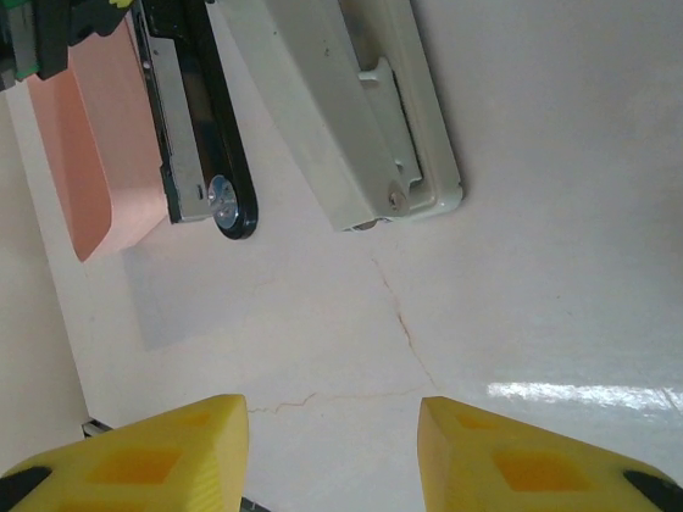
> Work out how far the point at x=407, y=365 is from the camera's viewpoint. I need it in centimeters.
About 18.9 cm from the camera.
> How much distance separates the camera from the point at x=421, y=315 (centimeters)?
17.8 cm from the camera.
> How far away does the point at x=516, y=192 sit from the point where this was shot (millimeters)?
140 mm or so.
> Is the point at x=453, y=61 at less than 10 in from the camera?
Yes.
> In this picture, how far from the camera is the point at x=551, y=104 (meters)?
That's 0.127 m.
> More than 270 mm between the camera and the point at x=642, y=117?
No.
